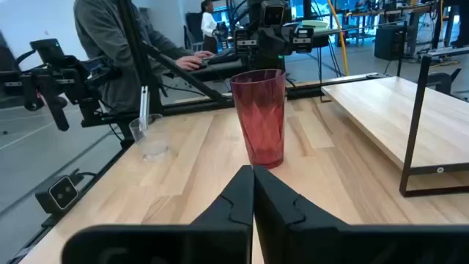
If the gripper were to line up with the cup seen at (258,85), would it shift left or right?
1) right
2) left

1) right

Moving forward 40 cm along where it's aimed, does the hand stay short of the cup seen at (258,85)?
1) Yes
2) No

2) No

